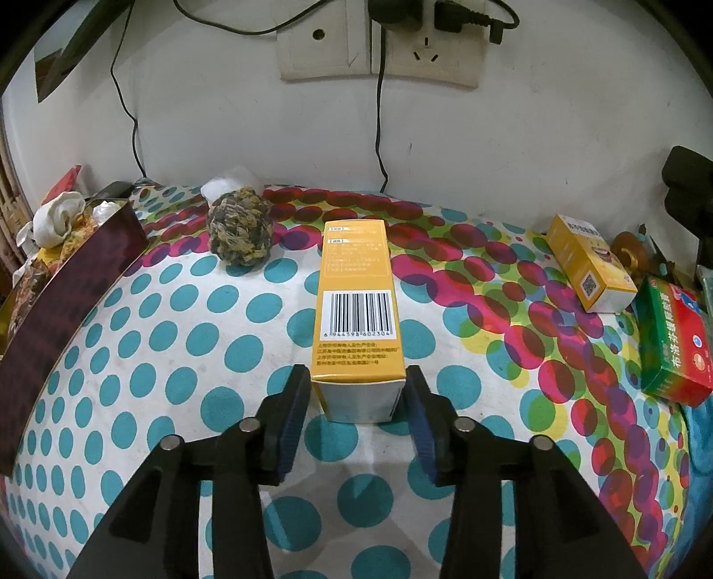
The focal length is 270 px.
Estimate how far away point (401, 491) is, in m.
0.10
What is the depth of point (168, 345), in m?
0.15
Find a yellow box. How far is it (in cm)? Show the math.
Location: (357, 354)
Edge pixels: (315, 321), (398, 321)
Apparent size = 398 - 315 = 83 px
Actual size: about 2.9 cm
Depth = focal length * actual size / apparent size = 270 * 2.9 / 83 = 9.4 cm
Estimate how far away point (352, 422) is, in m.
0.11
